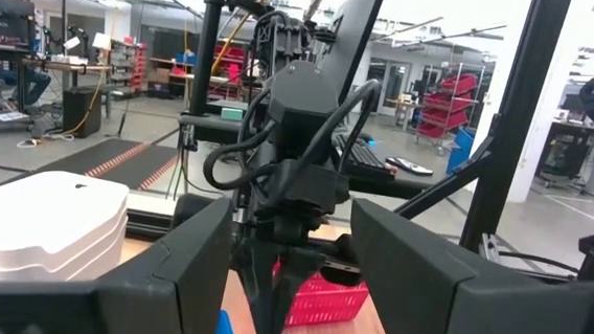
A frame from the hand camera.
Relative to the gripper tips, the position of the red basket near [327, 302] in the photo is lower.
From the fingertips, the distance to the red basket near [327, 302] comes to 37.1 cm.
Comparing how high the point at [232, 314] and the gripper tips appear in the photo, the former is lower.
